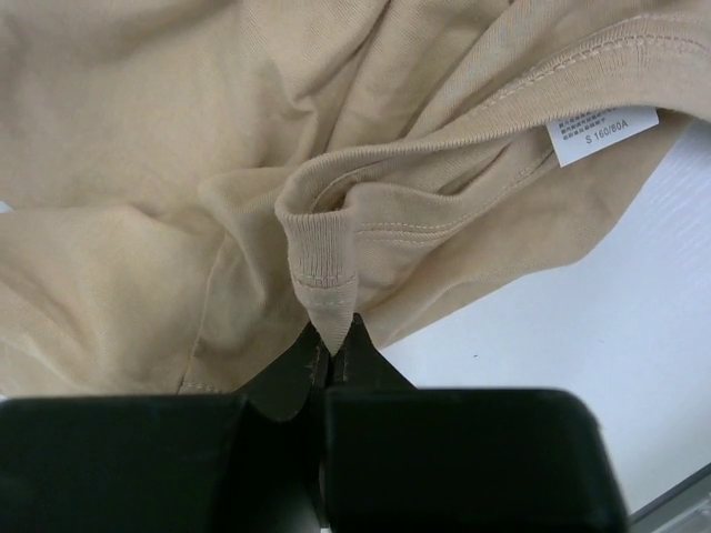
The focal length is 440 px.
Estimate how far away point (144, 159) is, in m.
0.157
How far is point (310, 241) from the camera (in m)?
0.125
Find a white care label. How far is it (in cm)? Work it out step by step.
Location: (581, 136)
Edges: (553, 145), (655, 111)
Size in the image = √((655 - 553)² + (145 - 111)²) = 108 px
Actual size ≈ 3.4 cm
Distance = focal length · actual size / size in the image = 440 · 3.4 / 108 = 13.9 cm
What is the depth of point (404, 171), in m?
0.140
